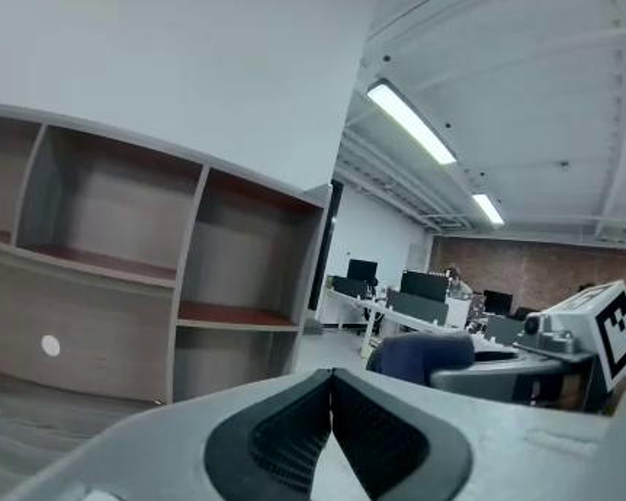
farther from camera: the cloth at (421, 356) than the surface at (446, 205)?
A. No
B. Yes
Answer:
A
